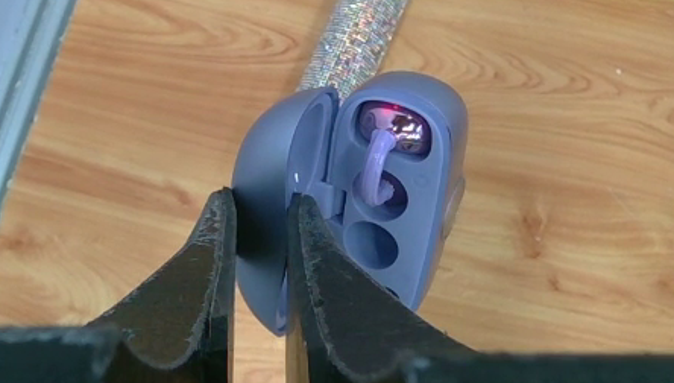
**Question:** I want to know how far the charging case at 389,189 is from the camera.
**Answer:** around 14.9 cm

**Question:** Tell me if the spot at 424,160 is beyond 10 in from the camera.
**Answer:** no

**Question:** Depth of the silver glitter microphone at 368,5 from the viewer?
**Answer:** around 39.2 cm

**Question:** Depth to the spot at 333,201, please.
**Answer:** around 15.3 cm

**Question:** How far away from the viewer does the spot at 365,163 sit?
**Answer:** around 14.3 cm

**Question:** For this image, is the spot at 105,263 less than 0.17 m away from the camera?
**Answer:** no

